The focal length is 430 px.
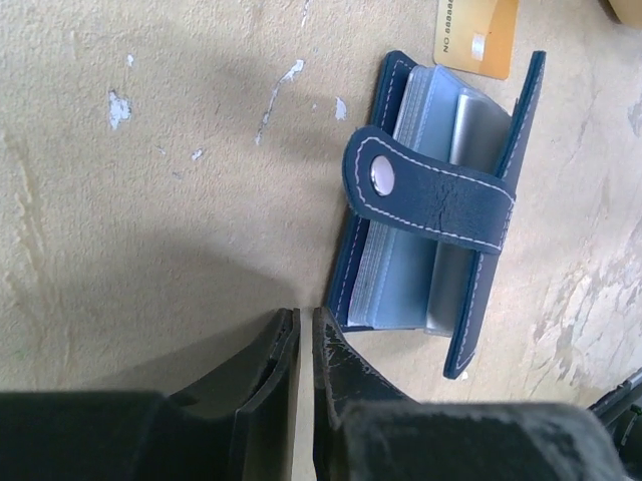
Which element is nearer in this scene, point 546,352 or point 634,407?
point 546,352

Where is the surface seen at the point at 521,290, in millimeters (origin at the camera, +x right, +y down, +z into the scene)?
(119, 30, 253)

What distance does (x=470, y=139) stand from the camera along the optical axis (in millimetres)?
150

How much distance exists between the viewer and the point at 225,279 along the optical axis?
136 millimetres

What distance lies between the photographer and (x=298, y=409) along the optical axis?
165 mm

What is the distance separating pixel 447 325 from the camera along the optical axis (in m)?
0.159

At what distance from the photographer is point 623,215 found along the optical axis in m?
0.326

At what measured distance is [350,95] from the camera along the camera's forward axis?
15.0 cm

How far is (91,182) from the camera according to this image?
0.108 metres

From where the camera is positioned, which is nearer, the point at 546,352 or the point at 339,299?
the point at 339,299

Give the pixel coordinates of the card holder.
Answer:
(428, 242)

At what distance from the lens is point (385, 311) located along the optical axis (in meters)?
0.155

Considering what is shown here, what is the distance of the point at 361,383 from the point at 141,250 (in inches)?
2.86

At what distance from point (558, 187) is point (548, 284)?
6.3 cm

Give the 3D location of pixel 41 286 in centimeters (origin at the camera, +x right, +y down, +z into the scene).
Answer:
(-6.9, 1.1, 10.6)

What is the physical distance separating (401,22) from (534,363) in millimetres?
238

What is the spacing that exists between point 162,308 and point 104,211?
1.26 inches

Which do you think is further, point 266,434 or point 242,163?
point 242,163
